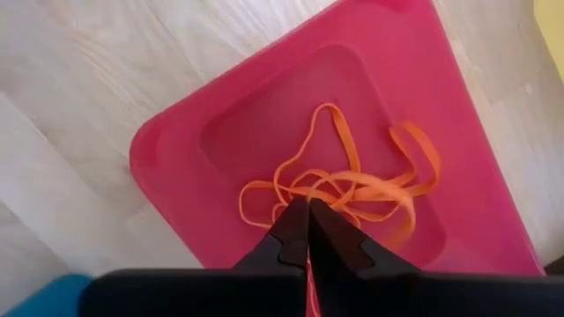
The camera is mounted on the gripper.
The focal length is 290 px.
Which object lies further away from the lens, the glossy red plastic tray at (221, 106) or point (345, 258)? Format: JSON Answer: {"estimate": "glossy red plastic tray at (221, 106)"}
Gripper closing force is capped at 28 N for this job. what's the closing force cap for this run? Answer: 28 N
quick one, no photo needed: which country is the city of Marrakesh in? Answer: Marrakesh is in Morocco.
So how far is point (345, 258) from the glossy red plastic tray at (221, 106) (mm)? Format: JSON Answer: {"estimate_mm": 126}
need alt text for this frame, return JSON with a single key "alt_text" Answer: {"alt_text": "Wrist camera view of a black gripper over a pinkish-red tray holding a tangled orange strip on a light wood-look surface"}
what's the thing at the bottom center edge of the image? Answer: It's the black gripper, with its fingers pointing up into the frame.
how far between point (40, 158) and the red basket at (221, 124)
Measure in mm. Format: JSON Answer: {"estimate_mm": 109}
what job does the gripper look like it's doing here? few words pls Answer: Handling an orange strap or ribbon
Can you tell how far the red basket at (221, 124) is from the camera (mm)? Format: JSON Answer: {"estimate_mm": 170}
